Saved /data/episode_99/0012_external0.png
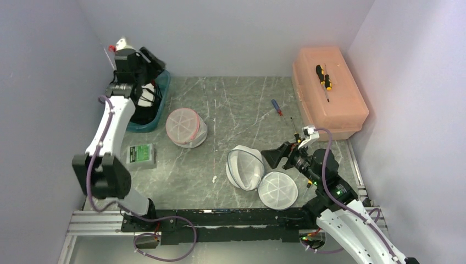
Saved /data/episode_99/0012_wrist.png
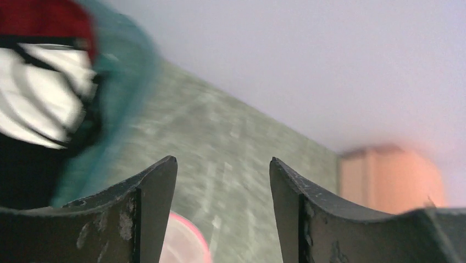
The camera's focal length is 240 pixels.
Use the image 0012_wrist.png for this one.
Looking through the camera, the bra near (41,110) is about 30.0 centimeters away.
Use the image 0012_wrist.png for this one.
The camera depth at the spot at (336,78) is 45.7 centimeters.
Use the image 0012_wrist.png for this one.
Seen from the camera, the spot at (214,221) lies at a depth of 47.2 centimeters.
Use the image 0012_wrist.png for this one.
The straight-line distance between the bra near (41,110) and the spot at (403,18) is 49.8 centimeters.
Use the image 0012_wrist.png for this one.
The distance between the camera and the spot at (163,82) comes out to 47.7 centimeters.
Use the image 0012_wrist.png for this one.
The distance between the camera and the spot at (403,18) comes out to 32.4 centimeters.
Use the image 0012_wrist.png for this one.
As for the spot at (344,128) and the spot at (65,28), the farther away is the spot at (344,128).
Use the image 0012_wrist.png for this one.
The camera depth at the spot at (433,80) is 41.5 centimeters.
